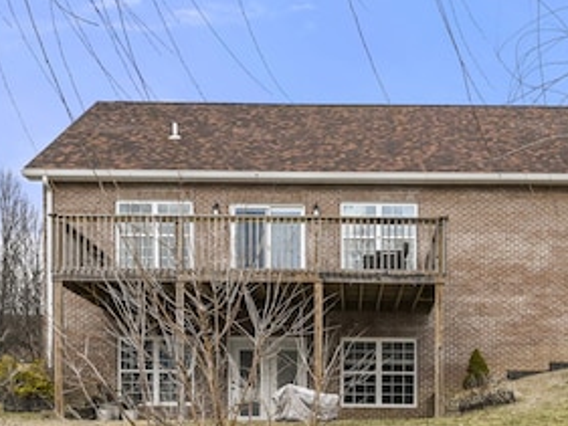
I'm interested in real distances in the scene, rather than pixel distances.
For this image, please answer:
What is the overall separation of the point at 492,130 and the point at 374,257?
17.7ft

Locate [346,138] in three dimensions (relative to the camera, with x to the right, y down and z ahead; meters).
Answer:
(1.44, -1.69, 22.45)

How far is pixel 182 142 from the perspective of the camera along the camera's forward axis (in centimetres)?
2196

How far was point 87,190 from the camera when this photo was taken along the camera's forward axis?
2051 centimetres

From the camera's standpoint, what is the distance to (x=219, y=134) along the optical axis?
22.5 meters

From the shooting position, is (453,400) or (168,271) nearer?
(168,271)

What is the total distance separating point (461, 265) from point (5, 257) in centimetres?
2077

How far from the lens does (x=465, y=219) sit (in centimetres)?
2059

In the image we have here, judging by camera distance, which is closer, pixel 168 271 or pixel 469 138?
pixel 168 271

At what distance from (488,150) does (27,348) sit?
43.9 ft

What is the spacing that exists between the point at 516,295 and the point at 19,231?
21654 millimetres

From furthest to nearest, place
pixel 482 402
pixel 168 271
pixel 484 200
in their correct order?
pixel 484 200 > pixel 482 402 > pixel 168 271

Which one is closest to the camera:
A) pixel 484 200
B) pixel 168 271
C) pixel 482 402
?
pixel 168 271

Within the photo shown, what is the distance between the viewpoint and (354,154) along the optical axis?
21380 millimetres

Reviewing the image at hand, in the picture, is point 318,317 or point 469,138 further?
point 469,138

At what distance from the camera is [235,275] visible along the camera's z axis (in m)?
11.3

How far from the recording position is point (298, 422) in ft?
56.4

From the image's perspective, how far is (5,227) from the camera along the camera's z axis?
1444 inches

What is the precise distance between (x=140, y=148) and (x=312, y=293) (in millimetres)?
5635

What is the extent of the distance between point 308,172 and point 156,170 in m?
3.11

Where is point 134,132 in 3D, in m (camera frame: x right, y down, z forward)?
(-3.20, -1.73, 21.96)

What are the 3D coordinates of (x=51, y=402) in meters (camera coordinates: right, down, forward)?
(-4.42, 3.64, 19.16)

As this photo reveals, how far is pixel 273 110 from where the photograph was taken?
24.9 m
